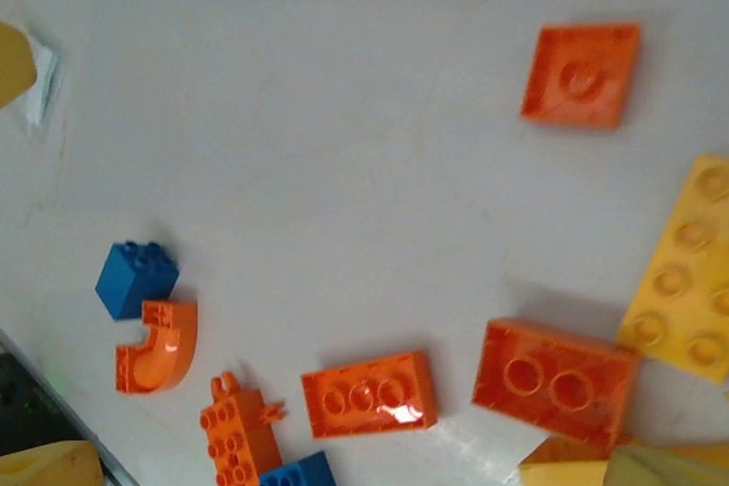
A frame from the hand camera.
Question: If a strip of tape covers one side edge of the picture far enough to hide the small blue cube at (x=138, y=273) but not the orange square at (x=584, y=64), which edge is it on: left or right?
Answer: Left.

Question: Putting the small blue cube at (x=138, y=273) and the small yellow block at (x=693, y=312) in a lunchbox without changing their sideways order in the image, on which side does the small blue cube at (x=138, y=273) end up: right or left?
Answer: Left.

